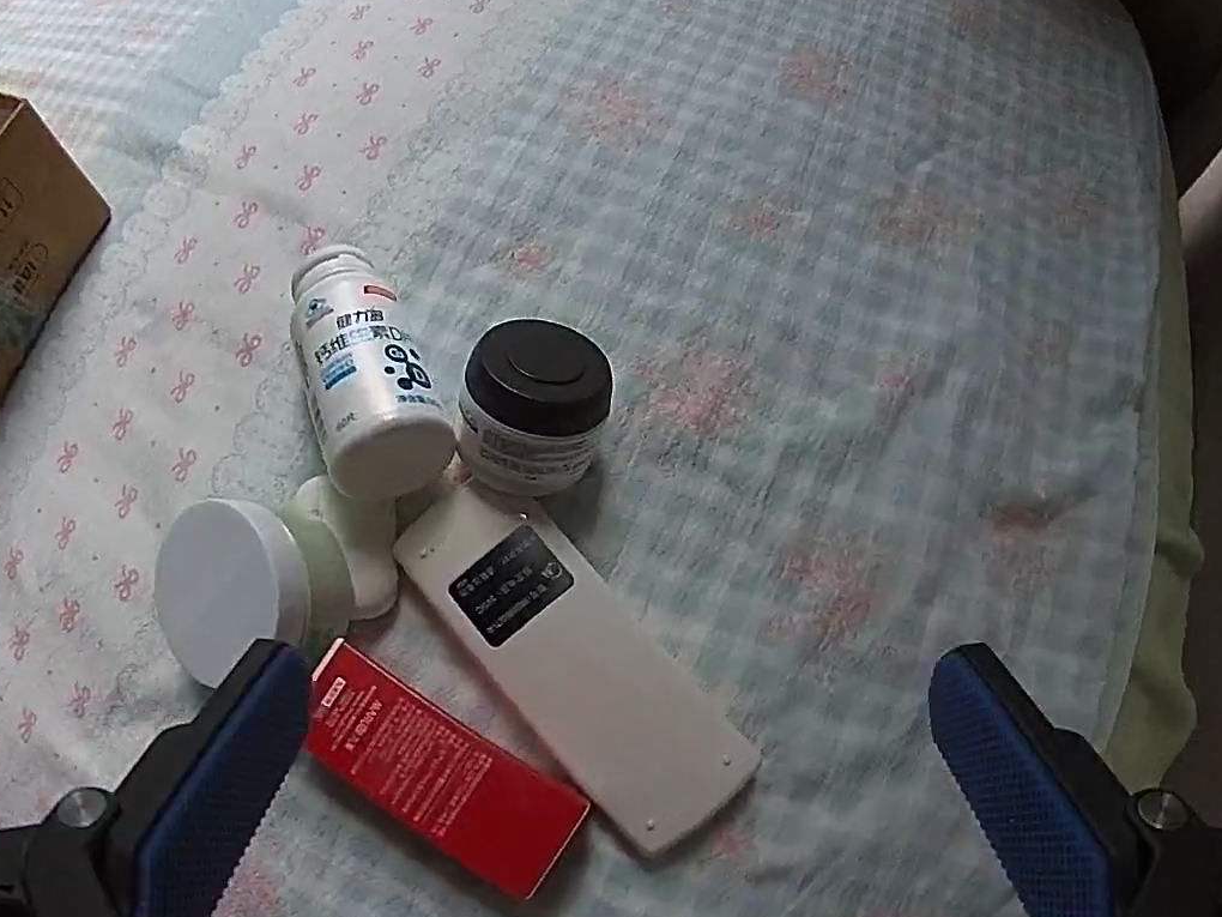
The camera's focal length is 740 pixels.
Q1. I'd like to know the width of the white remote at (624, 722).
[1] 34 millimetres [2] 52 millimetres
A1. [2] 52 millimetres

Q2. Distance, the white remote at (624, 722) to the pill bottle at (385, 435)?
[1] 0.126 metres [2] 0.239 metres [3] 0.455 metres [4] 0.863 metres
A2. [1] 0.126 metres

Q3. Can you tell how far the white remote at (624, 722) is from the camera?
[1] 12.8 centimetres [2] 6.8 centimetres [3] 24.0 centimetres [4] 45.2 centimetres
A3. [3] 24.0 centimetres

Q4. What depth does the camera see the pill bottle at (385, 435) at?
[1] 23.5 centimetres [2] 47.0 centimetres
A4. [1] 23.5 centimetres

